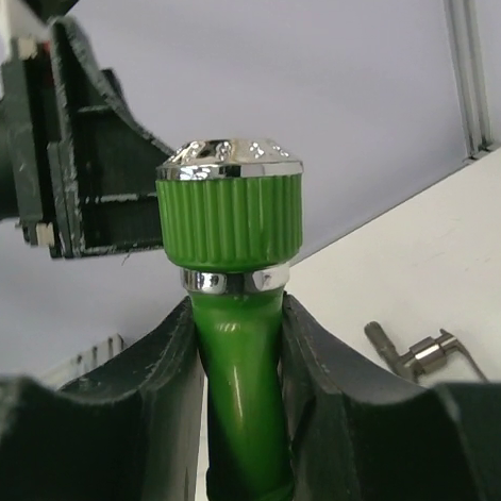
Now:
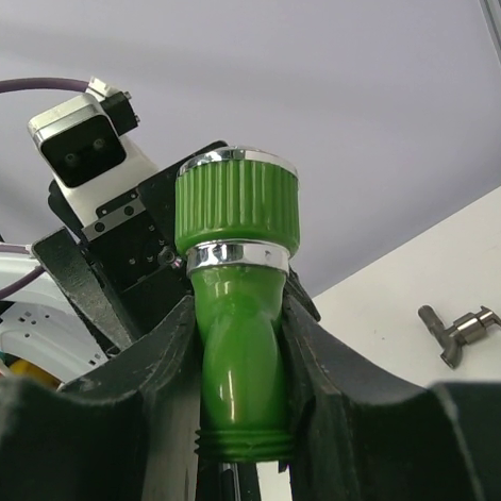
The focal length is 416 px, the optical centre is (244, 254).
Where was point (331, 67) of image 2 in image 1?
[271, 20]
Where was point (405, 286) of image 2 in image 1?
[345, 293]
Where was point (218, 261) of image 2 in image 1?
moved
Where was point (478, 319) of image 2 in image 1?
[439, 346]
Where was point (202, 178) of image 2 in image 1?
moved
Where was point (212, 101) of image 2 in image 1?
[117, 44]
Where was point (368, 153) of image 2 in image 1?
[305, 132]
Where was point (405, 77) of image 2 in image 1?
[353, 45]
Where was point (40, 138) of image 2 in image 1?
moved
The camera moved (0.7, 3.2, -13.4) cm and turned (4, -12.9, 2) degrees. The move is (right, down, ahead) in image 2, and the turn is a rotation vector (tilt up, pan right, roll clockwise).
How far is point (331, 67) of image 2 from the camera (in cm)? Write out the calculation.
Match in image 1: (271, 20)
Lens distortion: small
Corrected for the turn = (271, 20) rotated by (-4, 12.9, -2) degrees = (357, 47)
Disparity in x = 357 − 331 = 26 px
Pixels from centre = 357 − 244 = 113 px
Depth = (focal length × move right − pixels from centre × move ahead) ÷ disparity = (416 × 0.7 − 113 × (-13.4)) ÷ 26 = (291.2 − (-1514.2)) ÷ 26 = 1805.4 ÷ 26 = 69.4 cm
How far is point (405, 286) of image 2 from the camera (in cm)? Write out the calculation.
Match in image 1: (345, 293)
Lens distortion: small
Corrected for the turn = (345, 293) rotated by (-4, 12.9, -2) degrees = (455, 322)
Disparity in x = 455 − 405 = 50 px
Pixels from centre = 455 − 244 = 211 px
Depth = (focal length × move right − pixels from centre × move ahead) ÷ disparity = (416 × 0.7 − 211 × (-13.4)) ÷ 50 = (291.2 − (-2827.4)) ÷ 50 = 3118.6 ÷ 50 = 62.4 cm
